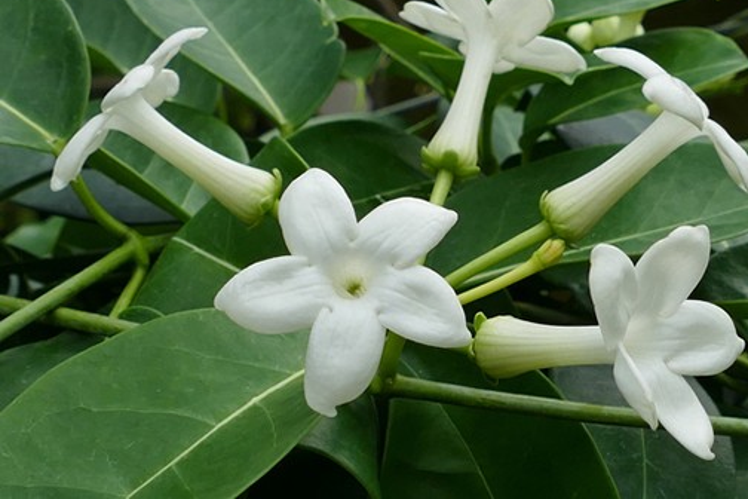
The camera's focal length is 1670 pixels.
* **the flower petal at (275, 296) distance to camera:** 26.1cm
* **the green stem at (500, 253) z distance from camera:** 29.9cm
* **far object the glossy green leaf at (637, 208) vs the flower cluster at (402, 229):** The glossy green leaf
* **farthest of the young leaf at (251, 46) and the white flower tube at (634, 336):** The young leaf
